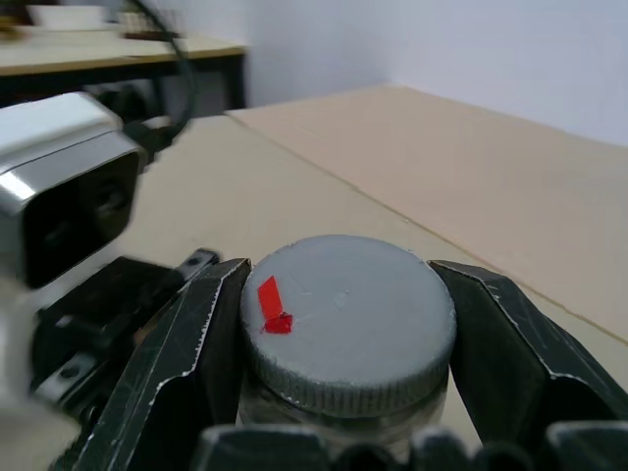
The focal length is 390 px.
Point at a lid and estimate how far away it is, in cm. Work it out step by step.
Location: (347, 313)
Edges: (244, 326), (454, 326)
Span in the image = 454 − 244 = 210 px
Physical span ≈ 4.2 cm
Depth = focal length × physical span / span in the image = 390 × 4.2 / 210 = 7.8 cm
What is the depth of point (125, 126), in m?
0.130
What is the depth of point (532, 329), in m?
0.064
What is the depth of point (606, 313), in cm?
26.6
